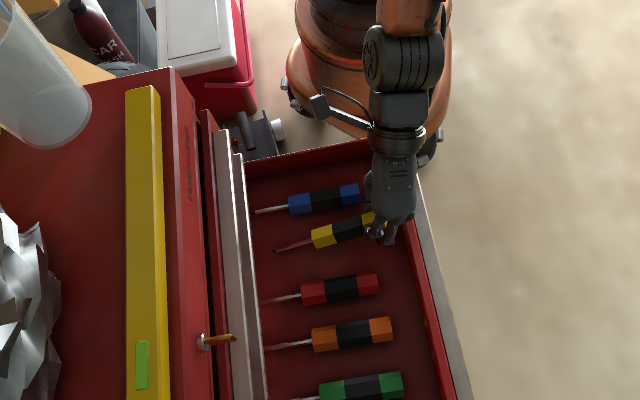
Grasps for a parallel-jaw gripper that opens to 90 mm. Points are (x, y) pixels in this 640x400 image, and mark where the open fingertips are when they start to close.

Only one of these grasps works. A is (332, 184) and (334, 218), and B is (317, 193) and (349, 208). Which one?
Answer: A

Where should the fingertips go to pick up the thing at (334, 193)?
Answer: [[304, 189], [348, 216]]

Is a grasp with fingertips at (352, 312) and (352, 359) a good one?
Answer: Yes

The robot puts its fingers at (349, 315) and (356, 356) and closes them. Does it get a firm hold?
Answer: Yes

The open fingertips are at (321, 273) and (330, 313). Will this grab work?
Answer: Yes

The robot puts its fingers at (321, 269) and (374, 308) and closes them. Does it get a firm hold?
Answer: Yes

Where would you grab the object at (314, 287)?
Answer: [[337, 272], [343, 309]]

